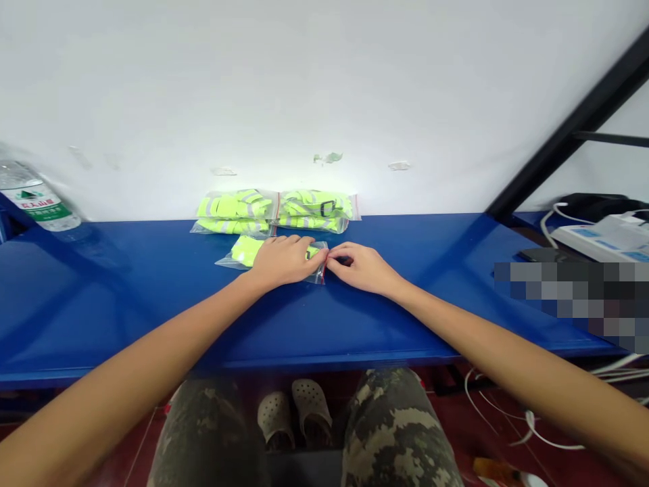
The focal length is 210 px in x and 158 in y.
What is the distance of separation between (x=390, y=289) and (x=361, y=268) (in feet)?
0.16

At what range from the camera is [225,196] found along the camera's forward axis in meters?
0.41

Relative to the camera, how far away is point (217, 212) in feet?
1.27

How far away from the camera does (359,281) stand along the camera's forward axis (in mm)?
294

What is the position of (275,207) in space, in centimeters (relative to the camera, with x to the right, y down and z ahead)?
(-10.1, -9.7, 42.3)

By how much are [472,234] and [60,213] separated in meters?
1.01

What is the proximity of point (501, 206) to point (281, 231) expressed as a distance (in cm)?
54.4

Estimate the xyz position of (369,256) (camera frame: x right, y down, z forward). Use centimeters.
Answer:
(6.0, 2.4, 30.4)

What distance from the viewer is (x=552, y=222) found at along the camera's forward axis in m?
0.62

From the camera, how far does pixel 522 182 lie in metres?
0.54

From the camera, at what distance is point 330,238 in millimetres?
488

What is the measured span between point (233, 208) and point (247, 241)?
4.02 inches

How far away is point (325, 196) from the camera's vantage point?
1.451ft

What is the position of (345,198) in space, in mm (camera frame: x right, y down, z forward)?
(44, -132, 480)

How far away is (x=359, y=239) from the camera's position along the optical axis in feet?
1.92

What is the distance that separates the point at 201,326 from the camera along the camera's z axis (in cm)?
20.5
